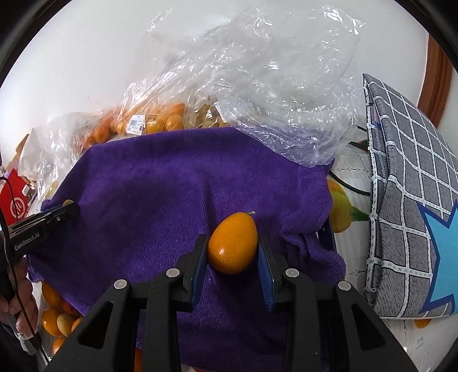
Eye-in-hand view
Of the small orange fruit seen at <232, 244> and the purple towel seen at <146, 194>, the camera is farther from the purple towel.
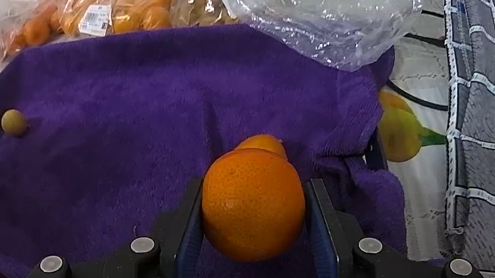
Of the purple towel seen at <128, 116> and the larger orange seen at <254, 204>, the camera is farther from the purple towel.
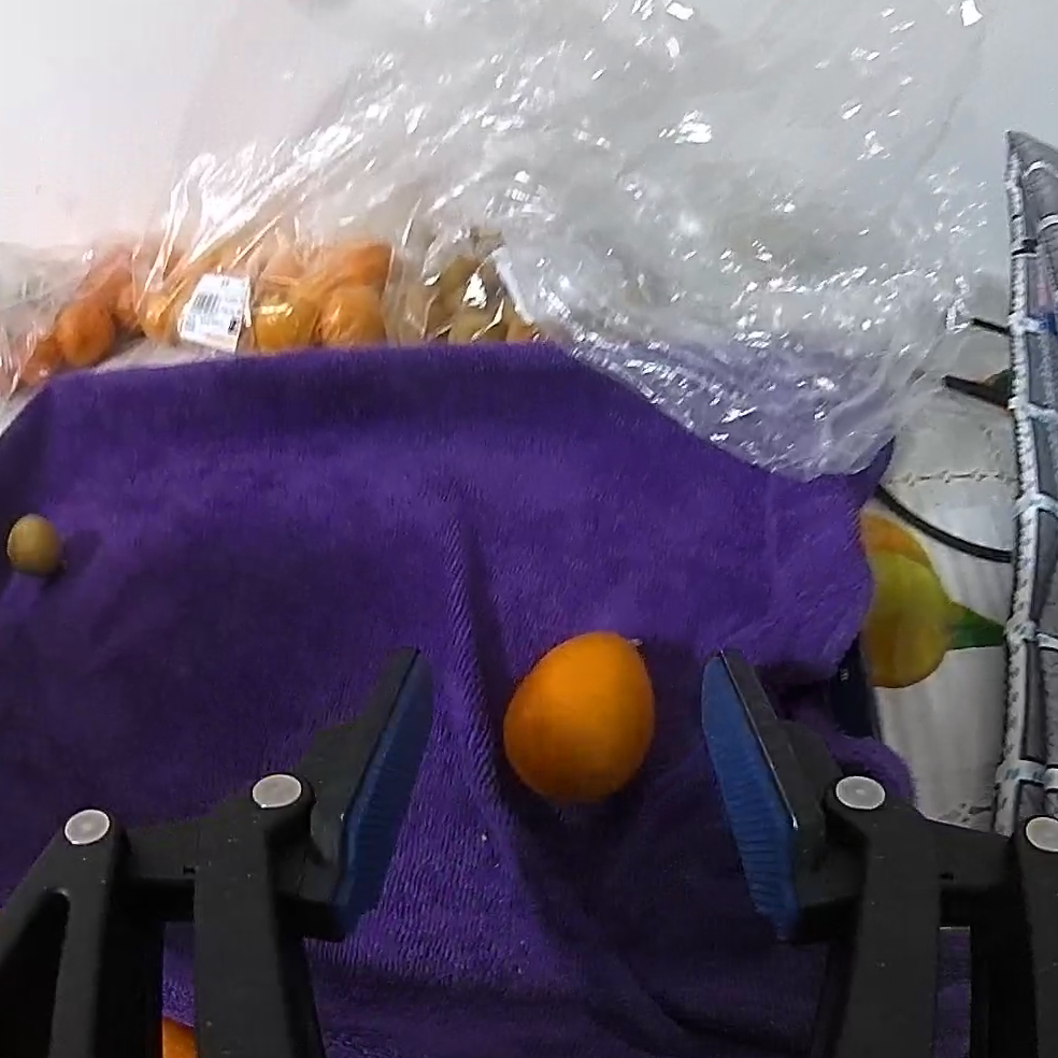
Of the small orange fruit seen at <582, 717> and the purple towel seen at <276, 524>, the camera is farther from the purple towel.
